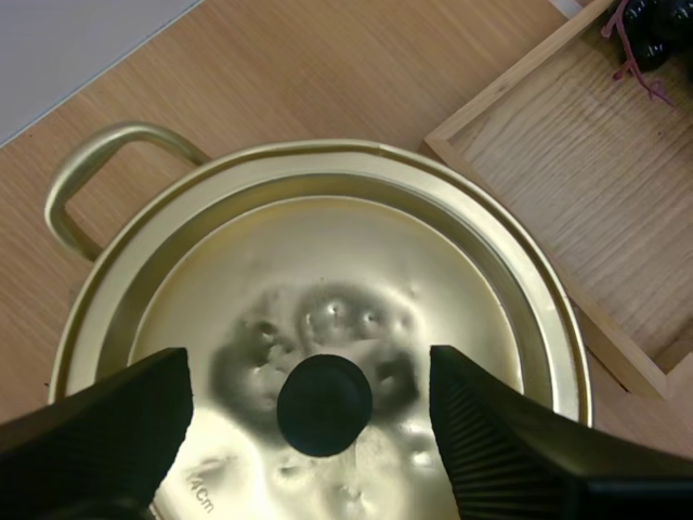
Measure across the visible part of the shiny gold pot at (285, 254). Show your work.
Physical size ≈ 16.4 cm
Opposite edges: (68, 321), (575, 321)
Size in pixels = 575 - 68 = 507 px
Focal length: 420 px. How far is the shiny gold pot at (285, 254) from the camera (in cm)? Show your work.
Depth = focal length * physical size / size in pixels = 420 * 16.4 / 507 = 13.6 cm
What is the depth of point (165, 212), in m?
0.138
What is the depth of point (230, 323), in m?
0.138
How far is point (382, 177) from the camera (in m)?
0.144
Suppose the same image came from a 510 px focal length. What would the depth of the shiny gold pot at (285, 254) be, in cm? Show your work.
Depth = focal length * physical size / size in pixels = 510 * 16.4 / 507 = 16.5 cm
